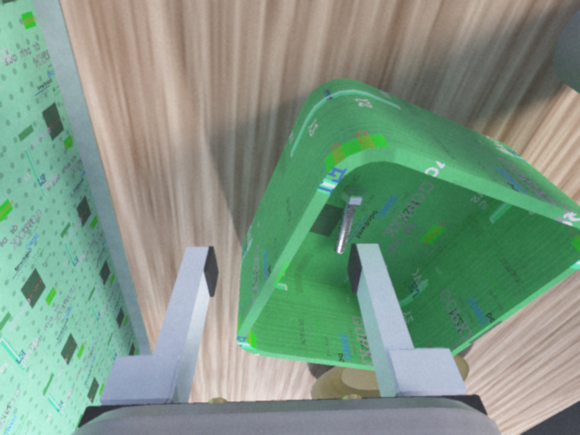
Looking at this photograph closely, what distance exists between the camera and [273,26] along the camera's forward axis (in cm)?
14.7

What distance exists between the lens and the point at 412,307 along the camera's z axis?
0.839 ft

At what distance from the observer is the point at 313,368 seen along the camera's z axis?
1.223 ft

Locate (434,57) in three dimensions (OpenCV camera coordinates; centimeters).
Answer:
(7.1, -7.9, 16.1)

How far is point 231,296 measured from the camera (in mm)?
275

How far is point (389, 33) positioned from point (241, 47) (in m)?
0.07

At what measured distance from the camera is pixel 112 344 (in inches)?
45.21

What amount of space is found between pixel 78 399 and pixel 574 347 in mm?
1131

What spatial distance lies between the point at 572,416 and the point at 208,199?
0.75 m

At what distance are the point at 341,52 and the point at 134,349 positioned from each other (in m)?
1.57

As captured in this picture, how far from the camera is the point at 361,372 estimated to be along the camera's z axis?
0.38m

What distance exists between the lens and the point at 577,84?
15.4cm

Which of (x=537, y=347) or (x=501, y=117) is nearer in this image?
(x=501, y=117)

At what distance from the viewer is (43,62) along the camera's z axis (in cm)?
66.9

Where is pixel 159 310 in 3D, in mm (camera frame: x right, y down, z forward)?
(-112, 80, 281)

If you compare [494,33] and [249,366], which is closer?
[494,33]

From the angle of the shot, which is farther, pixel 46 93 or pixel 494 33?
pixel 46 93
